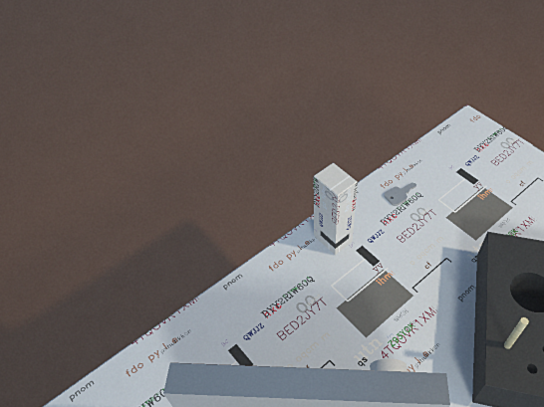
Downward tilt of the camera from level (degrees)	51
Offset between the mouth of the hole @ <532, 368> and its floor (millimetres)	7
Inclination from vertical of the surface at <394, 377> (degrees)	90
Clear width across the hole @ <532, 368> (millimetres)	8
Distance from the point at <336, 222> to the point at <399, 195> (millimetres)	120
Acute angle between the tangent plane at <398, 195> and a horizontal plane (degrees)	0
